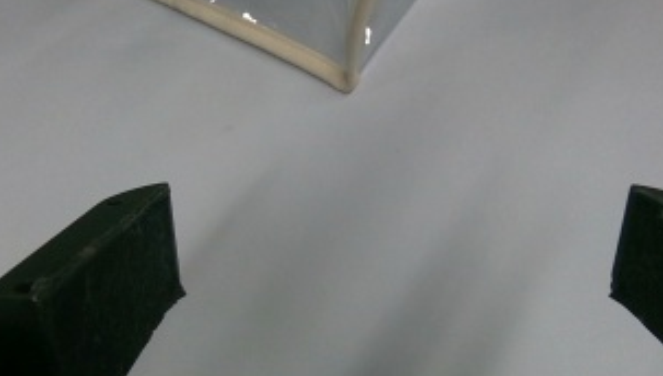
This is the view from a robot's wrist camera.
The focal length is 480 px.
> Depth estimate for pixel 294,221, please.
0.21 m
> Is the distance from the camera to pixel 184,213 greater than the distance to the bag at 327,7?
no
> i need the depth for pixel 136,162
0.23 m
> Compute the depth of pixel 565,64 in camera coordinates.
0.24 m
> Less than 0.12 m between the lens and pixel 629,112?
no
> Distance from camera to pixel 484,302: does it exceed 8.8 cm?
yes
